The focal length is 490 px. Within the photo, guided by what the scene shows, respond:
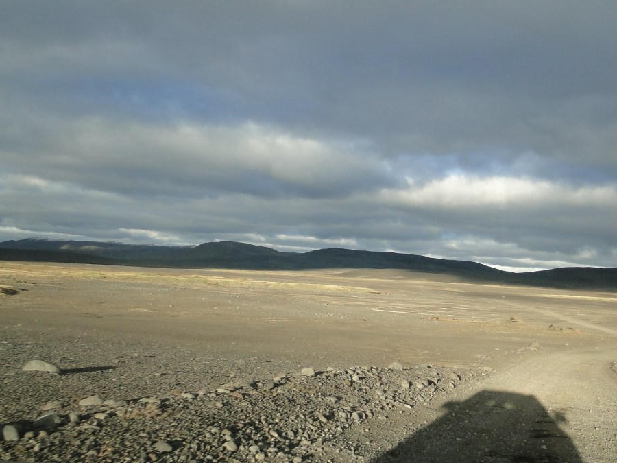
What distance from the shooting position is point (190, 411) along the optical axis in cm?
740

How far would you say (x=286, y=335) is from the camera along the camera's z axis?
775 inches

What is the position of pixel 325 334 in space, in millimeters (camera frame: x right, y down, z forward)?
(718, 4299, 20570)

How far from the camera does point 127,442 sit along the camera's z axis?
6106 millimetres

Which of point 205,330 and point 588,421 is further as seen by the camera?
point 205,330

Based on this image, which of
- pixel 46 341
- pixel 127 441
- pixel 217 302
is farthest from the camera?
pixel 217 302

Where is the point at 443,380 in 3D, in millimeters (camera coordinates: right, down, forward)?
(3190, 3507, 11439)

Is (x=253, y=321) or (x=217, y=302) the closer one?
(x=253, y=321)

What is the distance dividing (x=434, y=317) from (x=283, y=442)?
2661cm

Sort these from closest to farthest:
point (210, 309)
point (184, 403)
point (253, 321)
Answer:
point (184, 403) < point (253, 321) < point (210, 309)

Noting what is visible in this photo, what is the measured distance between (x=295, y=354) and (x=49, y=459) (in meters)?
9.72

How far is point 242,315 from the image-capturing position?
26214 millimetres

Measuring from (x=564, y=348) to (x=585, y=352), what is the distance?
33.2 inches

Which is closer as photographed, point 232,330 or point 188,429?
point 188,429

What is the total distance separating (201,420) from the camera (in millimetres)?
7066

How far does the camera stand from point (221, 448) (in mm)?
6178

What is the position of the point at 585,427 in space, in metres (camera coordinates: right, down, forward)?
(4.62, 3.28, 7.97)

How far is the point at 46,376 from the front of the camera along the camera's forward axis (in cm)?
934

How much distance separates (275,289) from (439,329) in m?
33.6

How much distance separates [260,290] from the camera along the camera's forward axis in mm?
51746

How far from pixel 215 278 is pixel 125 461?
6336cm

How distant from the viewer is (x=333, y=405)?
27.7 feet

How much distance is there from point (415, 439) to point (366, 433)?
0.72 meters
